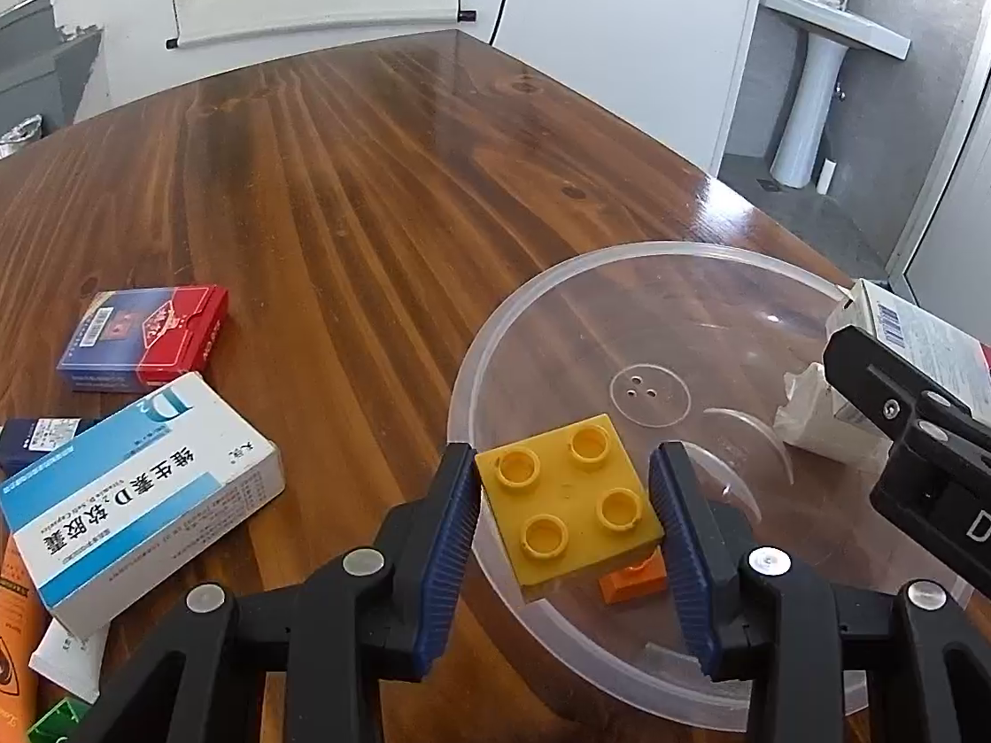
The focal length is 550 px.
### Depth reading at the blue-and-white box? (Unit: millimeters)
Somewhere near 139 mm.

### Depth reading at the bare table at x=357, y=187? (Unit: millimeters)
Somewhere near 350 mm.

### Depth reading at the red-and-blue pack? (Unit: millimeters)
Somewhere near 205 mm.

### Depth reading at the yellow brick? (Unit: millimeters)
Somewhere near 103 mm.

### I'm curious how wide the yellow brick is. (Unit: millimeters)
30 mm

